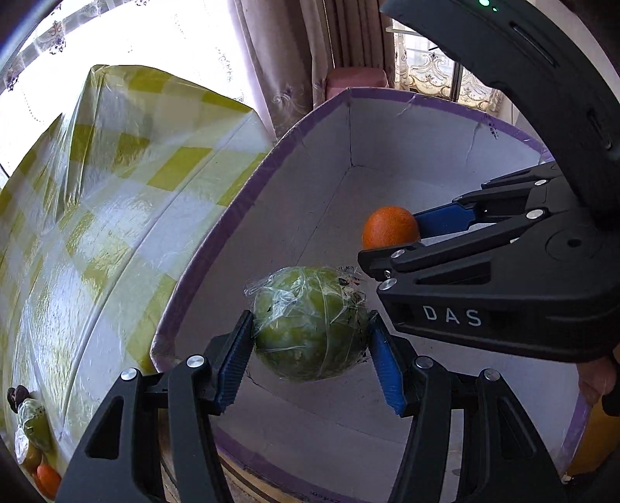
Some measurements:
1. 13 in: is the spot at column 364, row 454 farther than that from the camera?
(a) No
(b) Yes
(a)
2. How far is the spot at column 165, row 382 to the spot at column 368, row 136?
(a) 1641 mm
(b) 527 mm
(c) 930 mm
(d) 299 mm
(d)
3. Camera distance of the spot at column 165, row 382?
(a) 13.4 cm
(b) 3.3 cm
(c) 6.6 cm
(c)
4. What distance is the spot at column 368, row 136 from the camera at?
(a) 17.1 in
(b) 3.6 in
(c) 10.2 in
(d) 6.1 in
(c)
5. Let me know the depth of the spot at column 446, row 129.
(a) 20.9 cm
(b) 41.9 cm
(a)
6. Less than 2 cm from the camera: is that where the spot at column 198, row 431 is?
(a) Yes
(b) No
(b)
